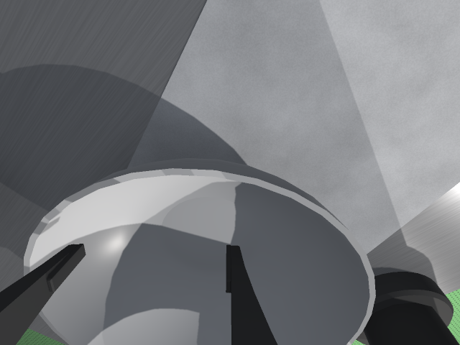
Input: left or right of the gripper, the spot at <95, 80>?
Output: left
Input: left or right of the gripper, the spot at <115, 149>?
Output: left
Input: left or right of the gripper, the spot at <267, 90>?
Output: right
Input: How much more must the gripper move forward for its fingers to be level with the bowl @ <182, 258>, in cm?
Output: 8cm
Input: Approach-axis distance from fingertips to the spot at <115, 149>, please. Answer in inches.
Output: 3in
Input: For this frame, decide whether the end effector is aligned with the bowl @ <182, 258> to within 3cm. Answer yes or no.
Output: no
